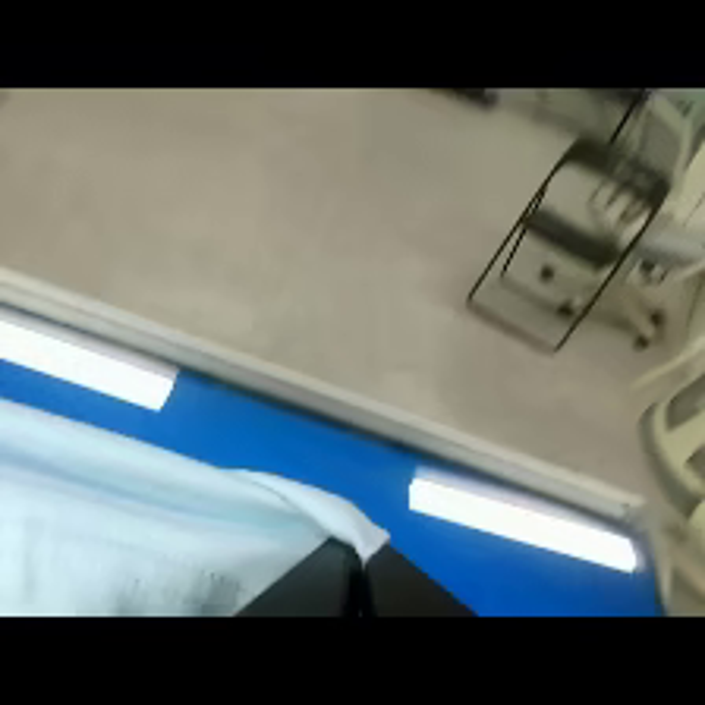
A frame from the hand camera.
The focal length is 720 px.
Question: So how far away from us is pixel (404, 536) in this picture? Use inches. Leave out the unit.
Answer: 25.3

